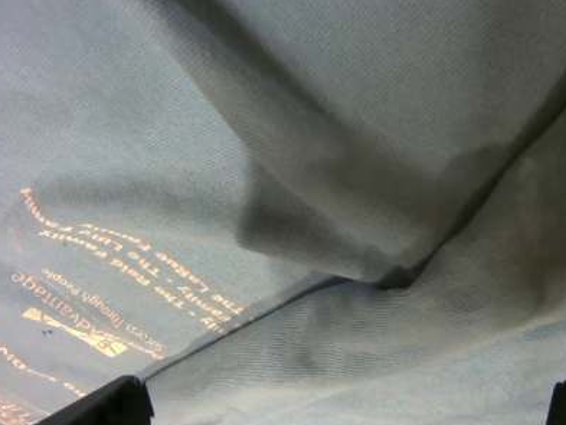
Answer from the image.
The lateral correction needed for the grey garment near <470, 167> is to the right.
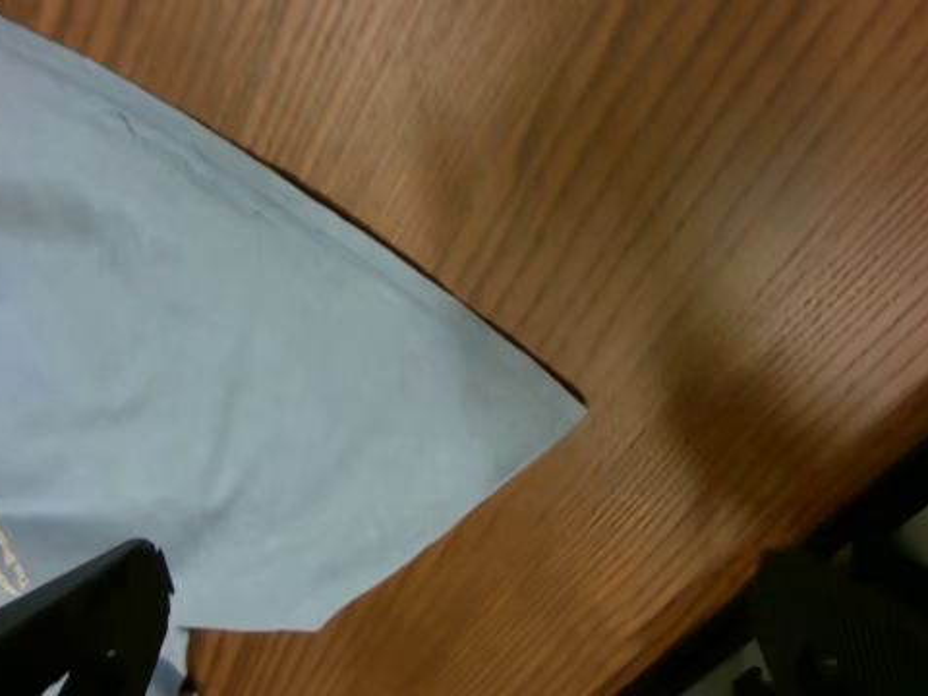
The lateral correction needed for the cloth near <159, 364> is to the left.
